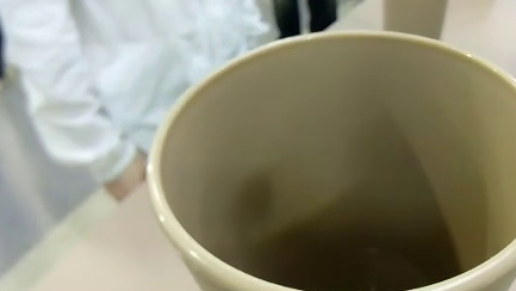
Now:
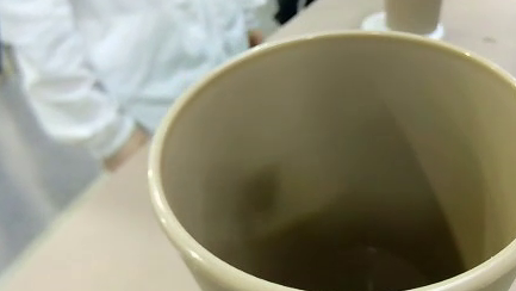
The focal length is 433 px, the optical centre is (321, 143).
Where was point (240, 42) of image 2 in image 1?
hidden
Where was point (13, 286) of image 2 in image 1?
out of view
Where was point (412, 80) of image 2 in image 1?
moved
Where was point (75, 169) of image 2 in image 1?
[74, 182]
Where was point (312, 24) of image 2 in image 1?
hidden
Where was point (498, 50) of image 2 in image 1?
hidden
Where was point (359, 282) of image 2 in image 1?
out of view
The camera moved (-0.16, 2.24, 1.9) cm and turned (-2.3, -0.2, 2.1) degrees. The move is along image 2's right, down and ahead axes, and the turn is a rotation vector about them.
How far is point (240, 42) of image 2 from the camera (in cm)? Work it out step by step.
In image 1: hidden, so can't triangulate
Depth by eye ≈ 72.2 cm
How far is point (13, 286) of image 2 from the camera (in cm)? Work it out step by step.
In image 1: out of view, so can't triangulate
Depth by eye ≈ 23.3 cm
